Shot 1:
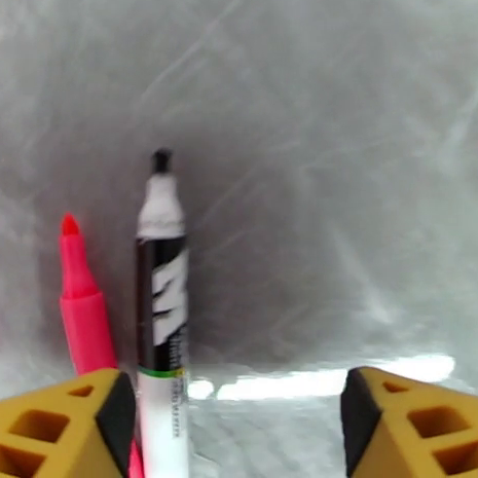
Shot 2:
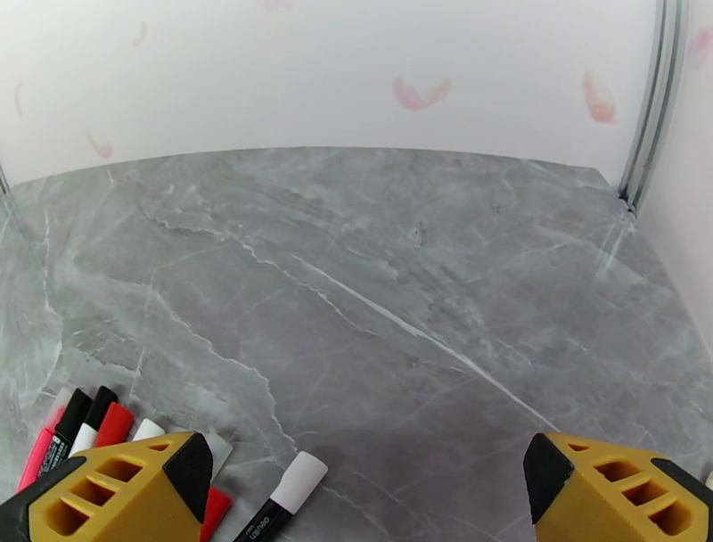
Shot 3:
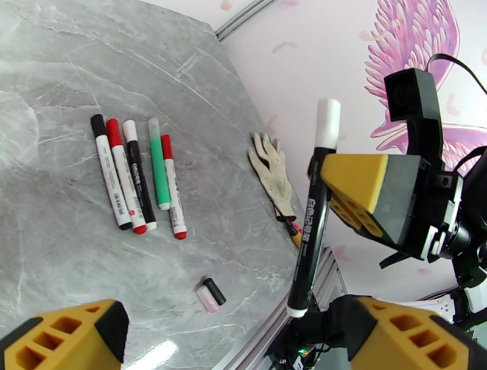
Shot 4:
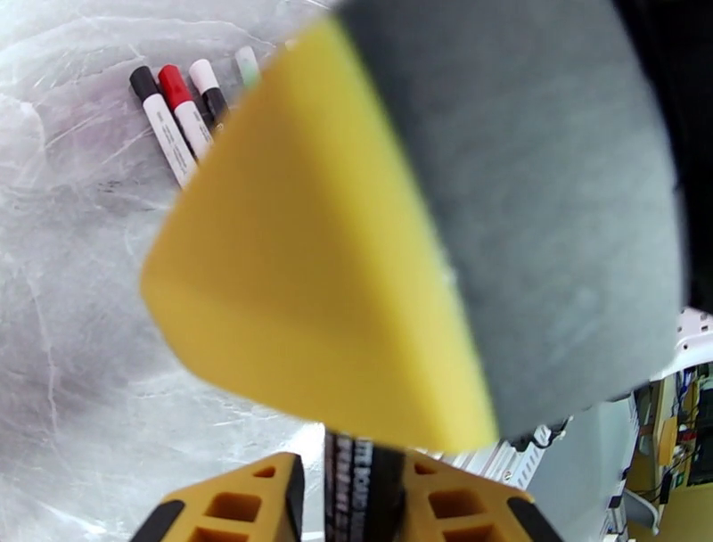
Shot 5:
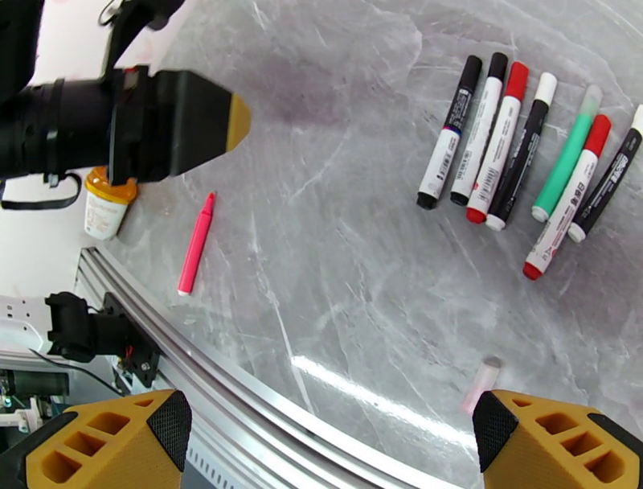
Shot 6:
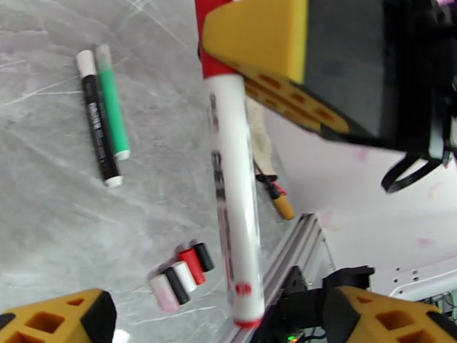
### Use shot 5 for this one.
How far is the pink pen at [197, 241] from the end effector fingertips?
32.3 centimetres

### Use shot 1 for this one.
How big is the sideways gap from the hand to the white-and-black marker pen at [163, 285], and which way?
2.5 centimetres to the left

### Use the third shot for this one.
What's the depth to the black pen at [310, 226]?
15.2 centimetres

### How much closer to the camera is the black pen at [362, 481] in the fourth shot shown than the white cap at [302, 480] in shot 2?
10.2 centimetres

